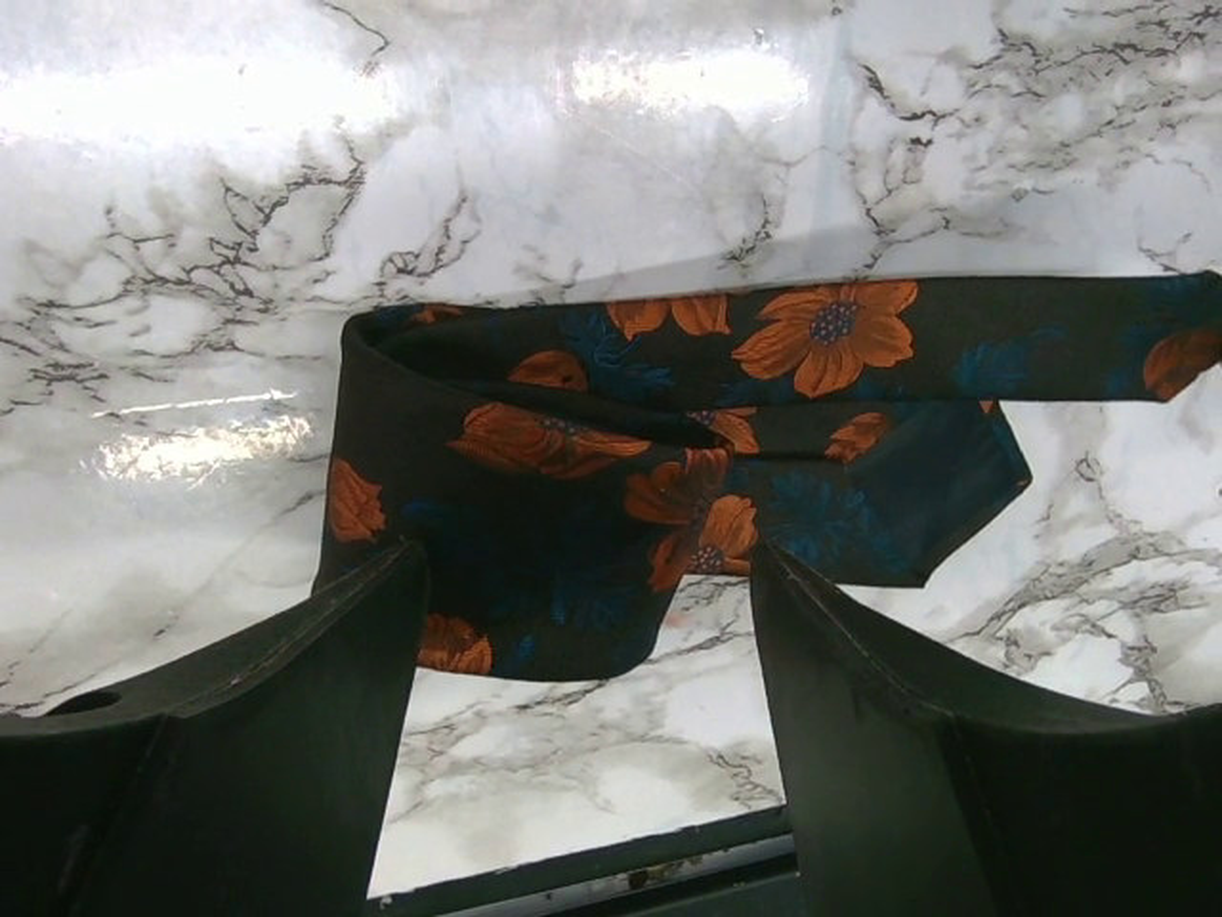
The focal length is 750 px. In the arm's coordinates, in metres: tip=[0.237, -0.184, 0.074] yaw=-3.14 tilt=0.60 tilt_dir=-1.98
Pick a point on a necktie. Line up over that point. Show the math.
Necktie: at (575, 457)
Going straight down, the gripper lands at: (573, 541)
Error right in the image ≈ 0.000 m
Error up in the image ≈ 0.019 m
Image right, in the arm's axes = (cos(yaw), sin(yaw)) = (cos(-3.14), sin(-3.14)) = (-1.000, -0.002)
Image up, in the arm's axes = (-sin(yaw), cos(yaw)) = (0.002, -1.000)
Move = error right × image right + error up × image up = 0.000 × (-1.000, -0.002) + 0.019 × (0.002, -1.000) = (0.000, -0.019) m
Goal = tip + move = (0.237, -0.184) + (0.000, -0.019) = (0.237, -0.203) m
Length of the move = √(0.000² + (-0.019)²) = 0.019 m
Lined up to begin with (within 0.02 m)? 0.019 < 0.02, so yes
